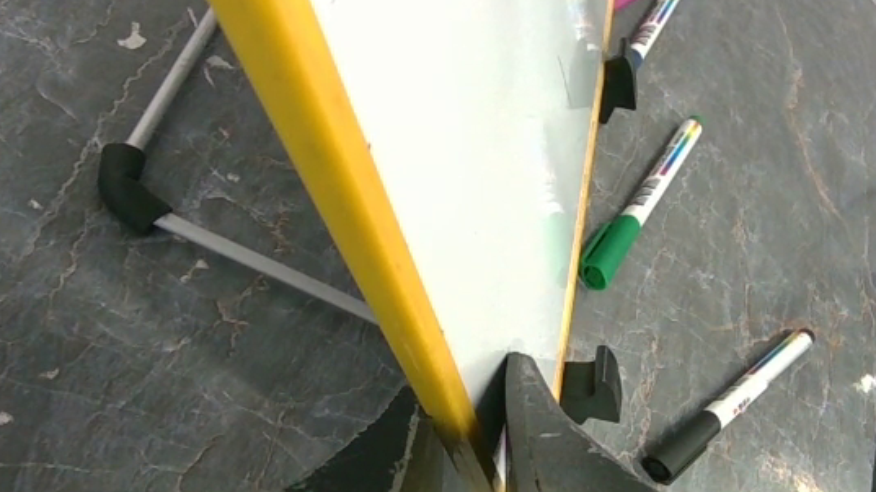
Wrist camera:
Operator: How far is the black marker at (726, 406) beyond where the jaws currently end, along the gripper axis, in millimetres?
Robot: Roughly 63mm.
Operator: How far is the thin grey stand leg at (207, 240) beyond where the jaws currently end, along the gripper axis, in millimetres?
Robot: Roughly 56mm.
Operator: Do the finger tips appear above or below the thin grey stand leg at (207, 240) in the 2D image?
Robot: In the 2D image, the finger tips are below the thin grey stand leg at (207, 240).
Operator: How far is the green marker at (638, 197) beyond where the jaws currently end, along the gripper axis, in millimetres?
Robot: Roughly 146mm.
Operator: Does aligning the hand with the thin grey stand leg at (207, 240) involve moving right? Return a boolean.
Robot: false
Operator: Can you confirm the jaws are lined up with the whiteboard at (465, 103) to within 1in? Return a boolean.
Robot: false
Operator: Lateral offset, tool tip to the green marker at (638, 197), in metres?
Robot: 0.071m to the right to line up with the green marker at (638, 197).
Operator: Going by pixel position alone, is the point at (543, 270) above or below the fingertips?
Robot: In the frame, the point at (543, 270) is above the fingertips.
